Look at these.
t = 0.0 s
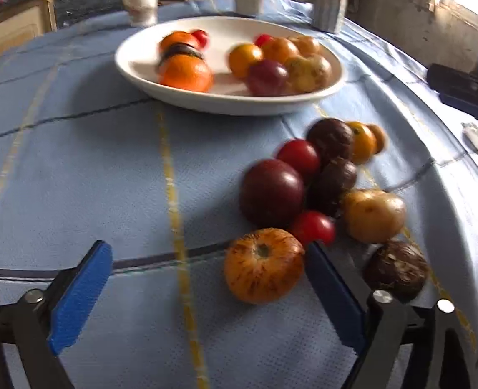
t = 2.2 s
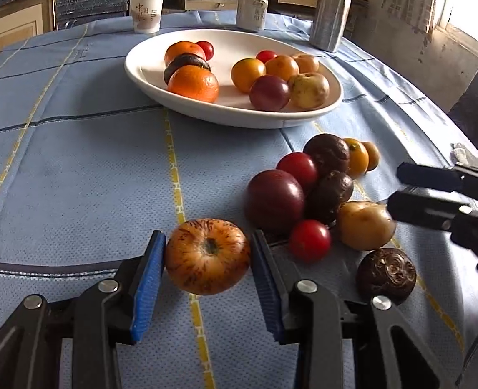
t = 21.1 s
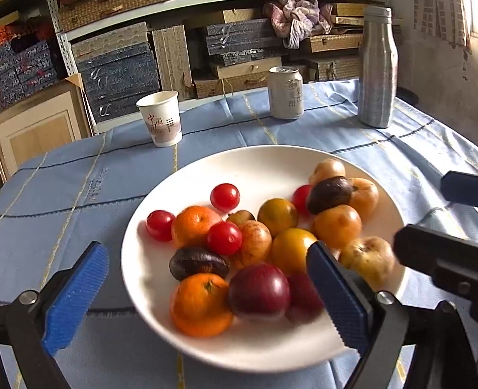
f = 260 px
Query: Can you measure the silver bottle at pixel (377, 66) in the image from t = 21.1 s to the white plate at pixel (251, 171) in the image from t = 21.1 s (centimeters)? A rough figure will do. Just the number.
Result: 28
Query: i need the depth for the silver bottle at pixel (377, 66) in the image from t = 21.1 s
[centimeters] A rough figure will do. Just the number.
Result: 34
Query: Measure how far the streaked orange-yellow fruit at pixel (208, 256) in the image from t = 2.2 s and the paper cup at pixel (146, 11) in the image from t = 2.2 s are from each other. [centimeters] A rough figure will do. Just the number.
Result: 48
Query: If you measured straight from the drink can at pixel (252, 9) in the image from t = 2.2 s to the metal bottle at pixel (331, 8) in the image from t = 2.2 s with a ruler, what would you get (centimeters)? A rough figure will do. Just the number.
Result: 17
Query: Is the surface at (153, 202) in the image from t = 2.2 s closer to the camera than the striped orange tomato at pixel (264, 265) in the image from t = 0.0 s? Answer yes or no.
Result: No
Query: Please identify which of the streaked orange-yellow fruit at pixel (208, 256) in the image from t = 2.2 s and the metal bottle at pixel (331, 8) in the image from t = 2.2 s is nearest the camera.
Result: streaked orange-yellow fruit
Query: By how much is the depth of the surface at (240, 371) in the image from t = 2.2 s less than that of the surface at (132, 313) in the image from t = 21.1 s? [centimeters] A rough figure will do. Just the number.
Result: 8
